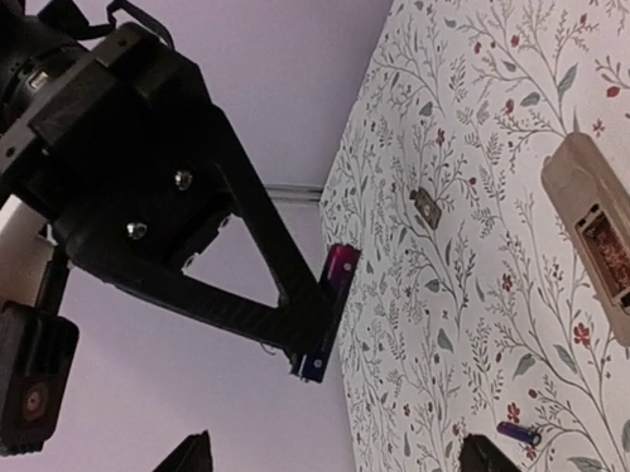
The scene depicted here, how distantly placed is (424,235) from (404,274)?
0.216 feet

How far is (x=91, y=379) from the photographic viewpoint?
2.102ft

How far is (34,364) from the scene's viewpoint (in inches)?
4.69

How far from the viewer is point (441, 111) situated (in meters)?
0.43

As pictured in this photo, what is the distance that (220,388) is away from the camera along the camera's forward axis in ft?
2.25

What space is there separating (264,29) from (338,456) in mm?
708

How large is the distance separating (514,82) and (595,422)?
26.0 cm

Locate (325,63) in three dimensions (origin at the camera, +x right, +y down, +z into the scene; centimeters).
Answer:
(1.6, -29.6, 70.3)

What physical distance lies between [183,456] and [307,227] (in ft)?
2.76

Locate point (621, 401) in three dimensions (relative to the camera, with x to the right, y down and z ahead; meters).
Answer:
(0.179, 0.098, 0.196)

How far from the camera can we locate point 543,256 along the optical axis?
277 millimetres

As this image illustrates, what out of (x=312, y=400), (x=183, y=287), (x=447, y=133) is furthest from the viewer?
(x=312, y=400)

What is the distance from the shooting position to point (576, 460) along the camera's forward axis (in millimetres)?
222

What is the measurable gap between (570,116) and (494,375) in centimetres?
21.2

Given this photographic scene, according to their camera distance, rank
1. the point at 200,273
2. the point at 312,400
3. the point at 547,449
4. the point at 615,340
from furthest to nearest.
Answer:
the point at 200,273 > the point at 312,400 > the point at 547,449 > the point at 615,340

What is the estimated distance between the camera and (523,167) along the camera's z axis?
302 millimetres

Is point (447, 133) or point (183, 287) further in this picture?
point (447, 133)

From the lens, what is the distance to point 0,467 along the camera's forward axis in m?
0.51

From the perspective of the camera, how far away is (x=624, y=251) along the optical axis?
18.8 cm

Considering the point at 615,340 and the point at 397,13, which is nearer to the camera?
the point at 615,340

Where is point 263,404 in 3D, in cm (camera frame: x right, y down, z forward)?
(-8.9, 28.3, 68.5)

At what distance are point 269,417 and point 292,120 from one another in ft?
1.77

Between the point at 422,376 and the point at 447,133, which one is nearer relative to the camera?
the point at 447,133
